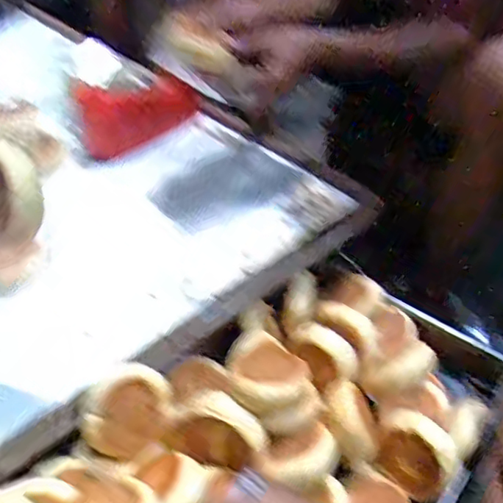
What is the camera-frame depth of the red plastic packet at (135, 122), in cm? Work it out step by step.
Opposite edges: (76, 109), (200, 98)
True span across the view ≈ 20.4 cm
Apparent span = √((200 − 76)² + (109 − 98)²) = 124 px
Focal length ≈ 580 px
Depth = focal length × true span ÷ apparent span = 580 × 20.4 ÷ 124 = 95.4 cm
